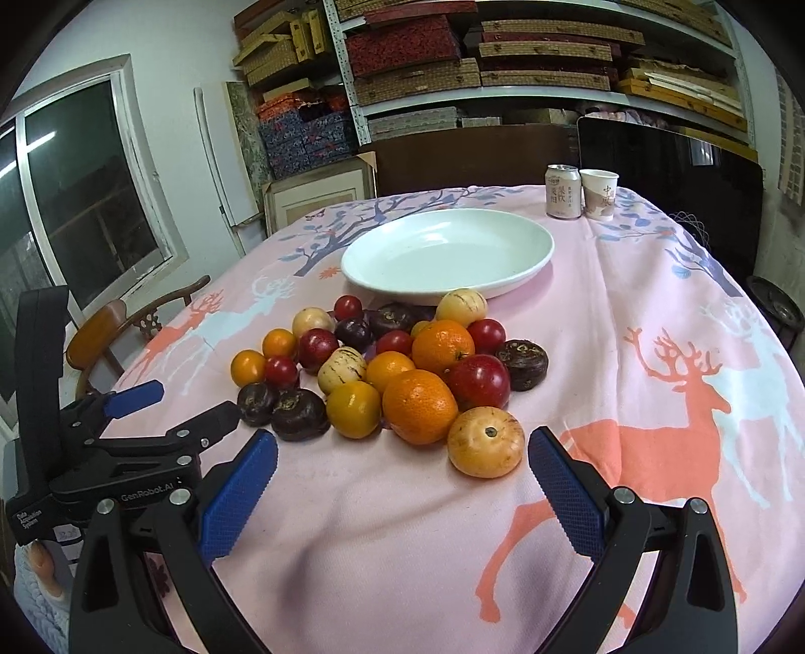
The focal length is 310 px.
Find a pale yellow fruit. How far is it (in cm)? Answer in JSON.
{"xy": [462, 305], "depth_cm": 23.7}
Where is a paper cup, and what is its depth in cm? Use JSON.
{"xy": [599, 184], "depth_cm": 39.0}
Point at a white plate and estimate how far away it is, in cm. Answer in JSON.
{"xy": [417, 257], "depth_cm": 39.8}
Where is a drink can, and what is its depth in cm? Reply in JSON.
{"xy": [563, 180], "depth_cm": 41.0}
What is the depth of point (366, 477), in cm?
18.2
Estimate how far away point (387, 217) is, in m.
0.585
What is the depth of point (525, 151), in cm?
99.2
